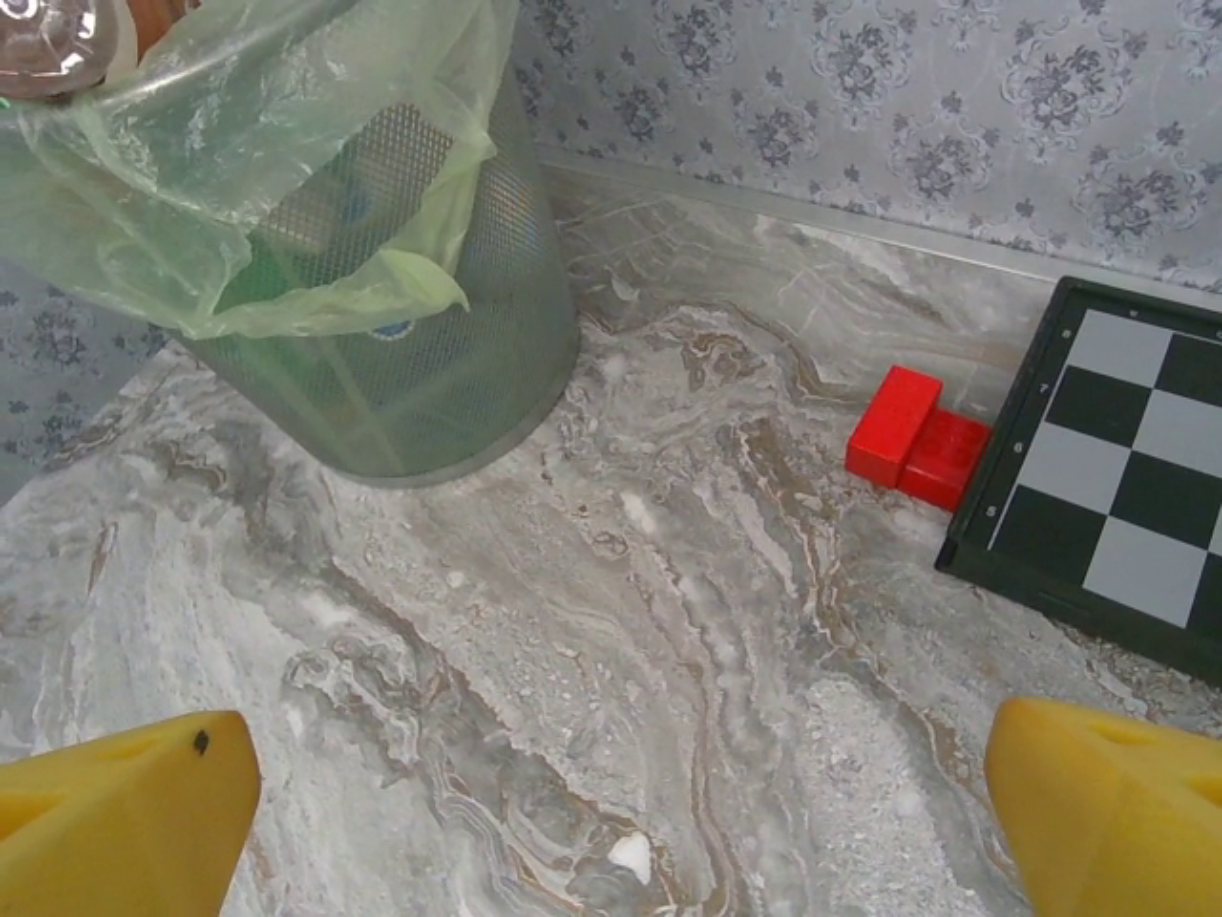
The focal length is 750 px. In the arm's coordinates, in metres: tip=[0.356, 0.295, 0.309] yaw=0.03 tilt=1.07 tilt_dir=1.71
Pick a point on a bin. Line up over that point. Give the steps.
Bin: at (384, 287)
Where the gripper would land: (754, 909)
Gap right in the image ≈ -0.120 m
Gap up in the image ≈ 0.222 m
Image right, in the arm's axes = (cos(yaw), sin(yaw)) = (cos(0.03), sin(0.03)) = (1.000, 0.030)
Image up, in the arm's axes = (-sin(yaw), cos(yaw)) = (-0.030, 1.000)
Move = gap right × image right + gap up × image up = -0.120 × (1.000, 0.030) + 0.222 × (-0.030, 1.000) = (-0.127, 0.218) m
Goal = tip + move = (0.356, 0.295) + (-0.127, 0.218) = (0.229, 0.513) m
Length of the move = √((-0.127)² + 0.218²) = 0.252 m
Already lined up (within 0.02 m)? 0.252 ≥ 0.02, so no
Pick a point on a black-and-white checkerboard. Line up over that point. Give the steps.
Black-and-white checkerboard: at (1127, 497)
Where the gripper would land: (754, 909)
Gap right in the image ≈ 0.194 m
Gap up in the image ≈ 0.156 m
Image right, in the arm's axes = (cos(yaw), sin(yaw)) = (cos(0.03), sin(0.03)) = (1.000, 0.030)
Image up, in the arm's axes = (-sin(yaw), cos(yaw)) = (-0.030, 1.000)
Move = gap right × image right + gap up × image up = 0.194 × (1.000, 0.030) + 0.156 × (-0.030, 1.000) = (0.189, 0.162) m
Goal = tip + move = (0.356, 0.295) + (0.189, 0.162) = (0.545, 0.457) m
Length of the move = √(0.189² + 0.162²) = 0.249 m
Already lined up (within 0.02 m)? 0.249 ≥ 0.02, so no
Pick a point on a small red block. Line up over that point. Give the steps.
Small red block: at (909, 432)
Where the gripper would land: (754, 909)
Gap right in the image ≈ 0.110 m
Gap up in the image ≈ 0.214 m
Image right, in the arm's axes = (cos(yaw), sin(yaw)) = (cos(0.03), sin(0.03)) = (1.000, 0.030)
Image up, in the arm's axes = (-sin(yaw), cos(yaw)) = (-0.030, 1.000)
Move = gap right × image right + gap up × image up = 0.110 × (1.000, 0.030) + 0.214 × (-0.030, 1.000) = (0.104, 0.217) m
Goal = tip + move = (0.356, 0.295) + (0.104, 0.217) = (0.460, 0.512) m
Length of the move = √(0.104² + 0.217²) = 0.241 m
Already lined up (within 0.02 m)? 0.241 ≥ 0.02, so no
